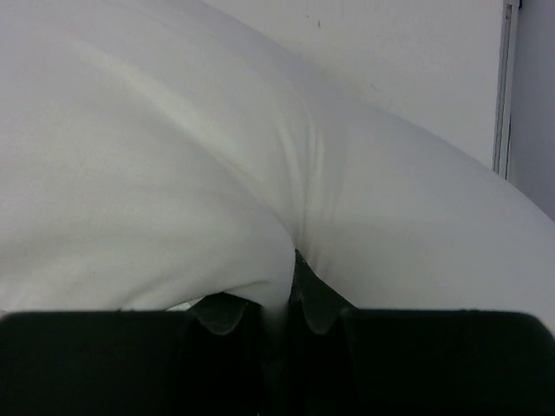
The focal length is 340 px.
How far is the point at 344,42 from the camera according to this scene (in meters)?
0.433

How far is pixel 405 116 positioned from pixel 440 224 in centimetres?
15.9

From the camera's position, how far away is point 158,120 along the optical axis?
24.8 centimetres

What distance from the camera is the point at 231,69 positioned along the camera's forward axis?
273mm

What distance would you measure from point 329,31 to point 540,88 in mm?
310

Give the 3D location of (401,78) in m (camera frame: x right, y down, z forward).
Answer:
(0.164, -0.168, 0.444)

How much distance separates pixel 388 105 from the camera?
0.439 m

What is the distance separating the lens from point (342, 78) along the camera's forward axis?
429 mm

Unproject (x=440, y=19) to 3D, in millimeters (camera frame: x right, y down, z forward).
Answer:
(225, -256, 460)

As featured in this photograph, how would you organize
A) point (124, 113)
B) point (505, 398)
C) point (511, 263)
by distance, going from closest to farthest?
point (505, 398), point (124, 113), point (511, 263)

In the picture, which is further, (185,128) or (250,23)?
(250,23)

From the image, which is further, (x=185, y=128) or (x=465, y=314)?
(x=185, y=128)

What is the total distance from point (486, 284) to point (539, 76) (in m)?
0.327

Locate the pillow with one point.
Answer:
(217, 173)

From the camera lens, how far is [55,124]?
0.811ft

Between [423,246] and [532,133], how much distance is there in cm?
28.0

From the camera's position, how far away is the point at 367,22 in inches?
17.33

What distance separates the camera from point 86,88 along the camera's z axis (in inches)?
10.04
